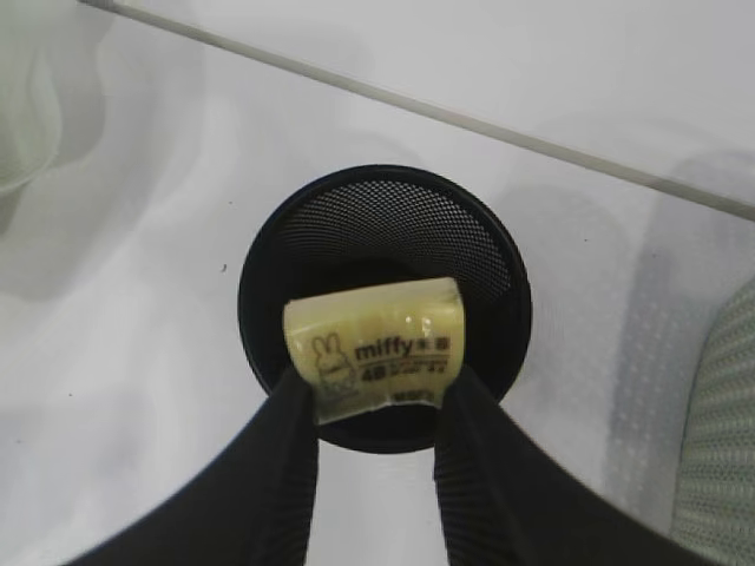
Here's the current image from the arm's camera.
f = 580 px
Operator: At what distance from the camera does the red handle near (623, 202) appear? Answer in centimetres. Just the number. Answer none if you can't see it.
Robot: none
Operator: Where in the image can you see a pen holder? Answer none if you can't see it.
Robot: (385, 243)
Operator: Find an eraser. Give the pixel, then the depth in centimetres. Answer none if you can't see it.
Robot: (374, 342), 10.4 cm
